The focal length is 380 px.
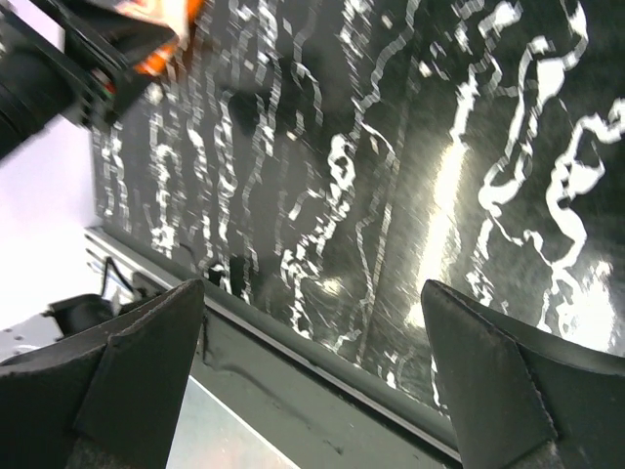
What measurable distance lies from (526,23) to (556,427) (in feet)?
0.79

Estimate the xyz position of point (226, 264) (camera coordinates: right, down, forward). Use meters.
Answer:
(-0.109, 0.031, 0.462)

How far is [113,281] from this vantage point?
0.68 metres

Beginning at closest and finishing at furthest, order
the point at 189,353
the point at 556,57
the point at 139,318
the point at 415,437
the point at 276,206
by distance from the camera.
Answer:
the point at 139,318 → the point at 189,353 → the point at 556,57 → the point at 415,437 → the point at 276,206

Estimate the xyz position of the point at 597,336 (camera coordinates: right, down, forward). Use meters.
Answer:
(0.170, 0.059, 0.228)

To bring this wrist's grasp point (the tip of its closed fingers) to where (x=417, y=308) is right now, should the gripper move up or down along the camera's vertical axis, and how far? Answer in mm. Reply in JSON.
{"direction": "down", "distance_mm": 36}

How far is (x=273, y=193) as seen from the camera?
0.39 meters

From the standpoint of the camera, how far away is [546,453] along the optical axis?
0.07 meters

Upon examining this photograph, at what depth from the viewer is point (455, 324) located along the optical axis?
114 millimetres

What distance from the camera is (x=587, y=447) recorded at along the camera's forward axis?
0.06 meters

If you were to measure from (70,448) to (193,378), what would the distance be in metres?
0.53

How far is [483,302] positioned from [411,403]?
4.61 inches

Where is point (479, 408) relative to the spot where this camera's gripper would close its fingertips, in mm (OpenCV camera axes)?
(44, 25, -50)

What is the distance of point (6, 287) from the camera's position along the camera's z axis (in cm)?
67.3

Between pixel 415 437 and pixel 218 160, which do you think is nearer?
pixel 415 437

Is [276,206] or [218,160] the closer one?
[276,206]

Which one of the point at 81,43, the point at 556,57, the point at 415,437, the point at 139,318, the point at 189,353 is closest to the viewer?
the point at 139,318

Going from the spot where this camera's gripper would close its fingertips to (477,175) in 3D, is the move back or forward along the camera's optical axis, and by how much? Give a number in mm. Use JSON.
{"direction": "forward", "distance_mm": 108}

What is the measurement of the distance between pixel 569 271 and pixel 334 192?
0.608ft

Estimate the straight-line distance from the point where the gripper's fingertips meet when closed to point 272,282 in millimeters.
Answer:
267

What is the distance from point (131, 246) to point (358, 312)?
1.484 ft

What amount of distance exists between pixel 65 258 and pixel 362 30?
27.90 inches

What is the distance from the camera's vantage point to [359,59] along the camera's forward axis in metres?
0.30

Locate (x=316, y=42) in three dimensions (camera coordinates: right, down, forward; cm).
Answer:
(0.0, -16.6, 32.3)

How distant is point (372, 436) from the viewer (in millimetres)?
355

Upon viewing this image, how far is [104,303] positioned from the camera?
501mm
